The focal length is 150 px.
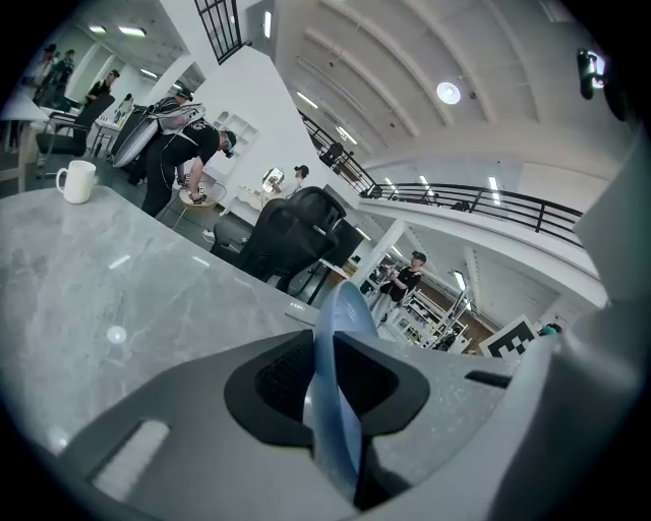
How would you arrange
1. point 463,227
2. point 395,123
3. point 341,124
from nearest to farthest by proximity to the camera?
1. point 463,227
2. point 395,123
3. point 341,124

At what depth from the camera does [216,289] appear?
34.5 centimetres

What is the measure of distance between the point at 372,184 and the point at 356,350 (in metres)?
6.075

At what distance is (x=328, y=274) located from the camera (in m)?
1.845

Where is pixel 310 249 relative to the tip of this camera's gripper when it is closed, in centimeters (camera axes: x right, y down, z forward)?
(-8.1, -8.4, 73.9)

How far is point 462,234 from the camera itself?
211.5cm

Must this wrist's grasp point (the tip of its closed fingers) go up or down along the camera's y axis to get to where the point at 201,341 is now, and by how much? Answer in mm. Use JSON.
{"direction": "down", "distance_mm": 104}

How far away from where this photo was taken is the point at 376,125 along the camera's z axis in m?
4.578

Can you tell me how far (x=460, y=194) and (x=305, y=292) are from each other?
4.076 meters

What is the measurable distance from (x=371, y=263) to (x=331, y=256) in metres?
2.202

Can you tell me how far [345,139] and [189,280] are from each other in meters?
6.667

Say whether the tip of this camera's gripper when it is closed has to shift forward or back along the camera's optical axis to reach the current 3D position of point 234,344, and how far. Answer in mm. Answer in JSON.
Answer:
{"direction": "forward", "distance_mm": 148}

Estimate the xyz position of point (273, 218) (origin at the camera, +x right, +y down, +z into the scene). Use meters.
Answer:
(-0.223, -0.163, 0.642)

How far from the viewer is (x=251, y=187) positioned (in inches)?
114.22

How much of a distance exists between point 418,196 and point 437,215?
127.1 centimetres

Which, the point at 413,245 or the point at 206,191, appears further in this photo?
the point at 413,245

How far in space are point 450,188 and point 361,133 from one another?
4.045 metres

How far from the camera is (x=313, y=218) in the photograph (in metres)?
0.716

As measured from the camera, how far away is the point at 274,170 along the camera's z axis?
9.625 feet

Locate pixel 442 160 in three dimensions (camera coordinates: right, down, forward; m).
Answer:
(3.382, -2.704, 3.264)

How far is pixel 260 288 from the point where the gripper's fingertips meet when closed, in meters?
0.445

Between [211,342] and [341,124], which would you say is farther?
[341,124]

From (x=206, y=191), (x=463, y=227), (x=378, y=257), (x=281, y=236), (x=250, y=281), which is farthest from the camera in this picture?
(x=378, y=257)

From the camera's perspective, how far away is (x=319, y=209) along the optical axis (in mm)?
721

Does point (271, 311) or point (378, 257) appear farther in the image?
point (378, 257)

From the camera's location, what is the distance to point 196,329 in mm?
224

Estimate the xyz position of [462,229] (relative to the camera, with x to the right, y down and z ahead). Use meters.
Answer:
(2.454, -0.459, 2.144)
